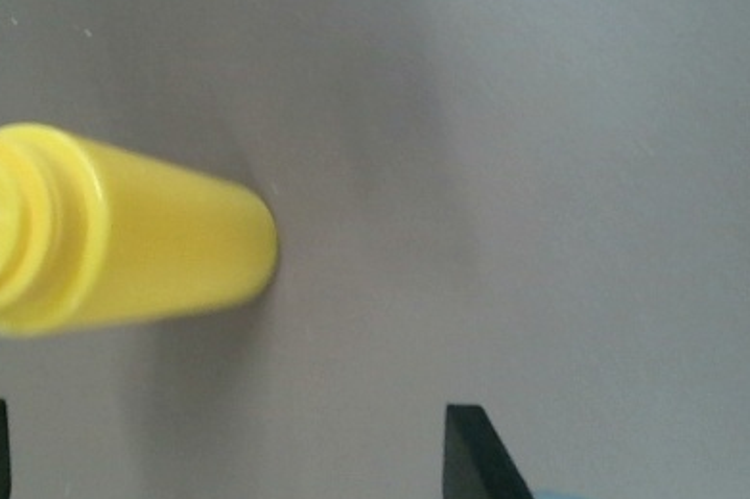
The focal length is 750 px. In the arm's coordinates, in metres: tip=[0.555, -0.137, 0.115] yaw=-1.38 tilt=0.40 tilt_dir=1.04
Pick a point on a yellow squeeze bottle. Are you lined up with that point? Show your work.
Yellow squeeze bottle: at (33, 229)
Where the gripper would land: (344, 354)
Offset right in the picture ≈ -0.032 m
Offset up in the picture ≈ 0.042 m
Picture right, in the arm's axes = (cos(yaw), sin(yaw)) = (cos(-1.38), sin(-1.38)) = (0.190, -0.982)
Picture up, in the arm's axes = (-sin(yaw), cos(yaw)) = (0.982, 0.190)
Move = offset right × picture right + offset up × picture up = -0.032 × (0.190, -0.982) + 0.042 × (0.982, 0.190) = (0.035, 0.039) m
Target = tip + move = (0.555, -0.137) + (0.035, 0.039) = (0.590, -0.098) m
Length of the move = √(0.035² + 0.039²) = 0.052 m
Lined up (within 0.02 m)? 0.052 ≥ 0.02, so no
